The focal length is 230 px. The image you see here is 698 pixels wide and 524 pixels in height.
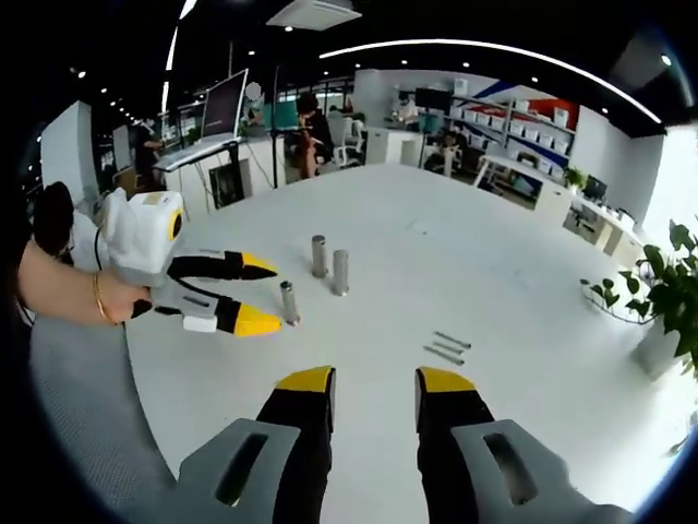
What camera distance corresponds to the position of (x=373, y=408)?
19.8 centimetres

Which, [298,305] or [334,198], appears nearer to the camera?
[298,305]

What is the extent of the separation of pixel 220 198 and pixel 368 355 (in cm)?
258.2

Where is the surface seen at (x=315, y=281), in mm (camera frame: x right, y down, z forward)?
(-71, 22, 342)

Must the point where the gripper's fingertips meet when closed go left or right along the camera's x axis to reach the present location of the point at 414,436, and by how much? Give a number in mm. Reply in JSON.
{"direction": "right", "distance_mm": 45}

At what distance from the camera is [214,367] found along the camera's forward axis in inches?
8.16

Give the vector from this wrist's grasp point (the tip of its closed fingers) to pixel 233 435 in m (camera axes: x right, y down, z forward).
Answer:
(-0.044, -0.009, -0.076)

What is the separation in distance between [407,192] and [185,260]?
645 millimetres

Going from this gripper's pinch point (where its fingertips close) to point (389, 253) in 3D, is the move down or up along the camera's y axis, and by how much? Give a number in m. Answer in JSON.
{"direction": "up", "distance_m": 0.085}

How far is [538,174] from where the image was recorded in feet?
7.63

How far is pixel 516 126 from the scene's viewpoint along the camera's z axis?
325.3cm

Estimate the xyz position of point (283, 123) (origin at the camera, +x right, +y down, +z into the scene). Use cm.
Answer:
(-64.2, -114.3, 152.0)

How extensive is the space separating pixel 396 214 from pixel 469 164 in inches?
171.93

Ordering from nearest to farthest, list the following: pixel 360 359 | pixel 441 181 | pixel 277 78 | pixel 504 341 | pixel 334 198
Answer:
pixel 360 359 → pixel 504 341 → pixel 334 198 → pixel 441 181 → pixel 277 78

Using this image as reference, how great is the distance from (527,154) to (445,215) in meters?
4.65

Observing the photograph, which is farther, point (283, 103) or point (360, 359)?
point (283, 103)

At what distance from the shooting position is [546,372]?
0.718 ft

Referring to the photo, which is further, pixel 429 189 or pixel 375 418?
pixel 429 189

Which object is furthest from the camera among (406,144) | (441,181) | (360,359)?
(406,144)

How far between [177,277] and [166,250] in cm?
5.4

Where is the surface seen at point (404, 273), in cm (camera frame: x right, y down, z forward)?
(6.6, 1.1, 37.2)

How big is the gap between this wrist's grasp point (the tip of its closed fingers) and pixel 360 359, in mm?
125

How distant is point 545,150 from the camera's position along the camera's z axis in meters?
3.05

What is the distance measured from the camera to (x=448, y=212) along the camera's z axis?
0.60 meters

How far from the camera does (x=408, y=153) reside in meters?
3.49

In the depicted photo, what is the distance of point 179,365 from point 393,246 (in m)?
0.40

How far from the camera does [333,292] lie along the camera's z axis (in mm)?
327
